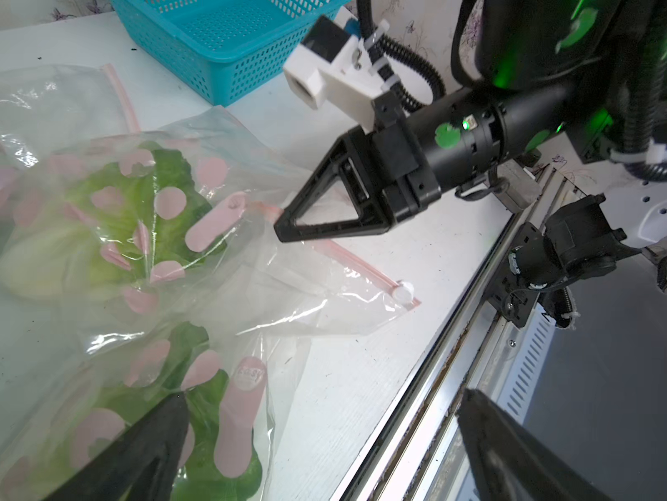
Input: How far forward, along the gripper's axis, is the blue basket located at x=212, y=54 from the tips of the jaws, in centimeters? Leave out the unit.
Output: 33.5
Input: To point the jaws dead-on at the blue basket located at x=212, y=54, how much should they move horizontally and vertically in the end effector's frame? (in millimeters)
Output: 136 left / 128 up
